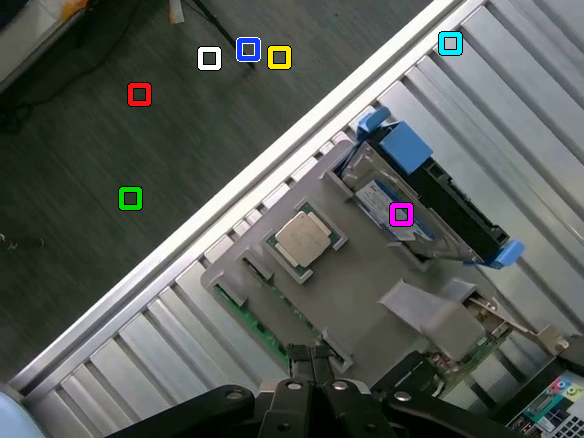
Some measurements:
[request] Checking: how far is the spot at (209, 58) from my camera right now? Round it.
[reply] 4 feet
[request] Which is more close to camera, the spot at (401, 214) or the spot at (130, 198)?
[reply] The spot at (401, 214)
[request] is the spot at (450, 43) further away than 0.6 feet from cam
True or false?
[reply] True
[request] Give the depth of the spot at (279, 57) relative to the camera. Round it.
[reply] 4 feet
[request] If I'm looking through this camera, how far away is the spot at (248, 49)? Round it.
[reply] 4 feet
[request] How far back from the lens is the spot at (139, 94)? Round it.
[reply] 4 feet
